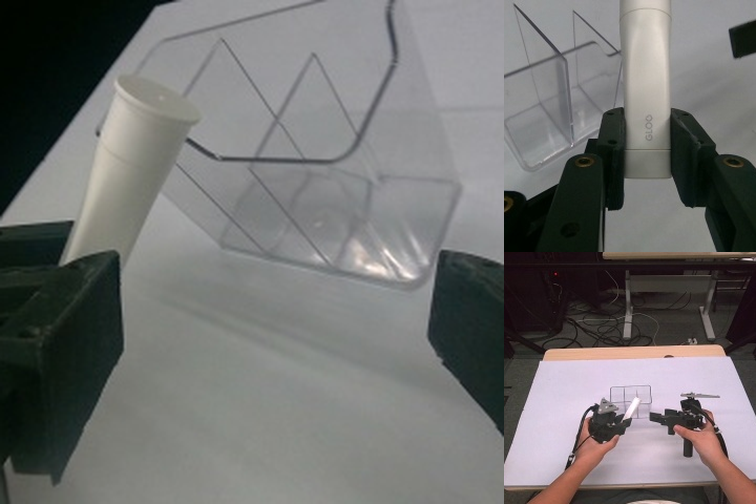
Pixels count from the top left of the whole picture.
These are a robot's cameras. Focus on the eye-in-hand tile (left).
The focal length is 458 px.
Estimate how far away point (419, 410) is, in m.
0.169
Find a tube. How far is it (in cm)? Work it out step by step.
Location: (131, 179)
Opposite edges: (92, 165), (160, 189)
Size in pixels = √((160 − 92)² + (189 − 165)²) = 72 px
Actual size ≈ 2.1 cm
Depth = focal length × actual size ÷ size in pixels = 458 × 2.1 ÷ 72 = 13.4 cm
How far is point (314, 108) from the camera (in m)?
0.187
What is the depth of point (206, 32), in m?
0.199
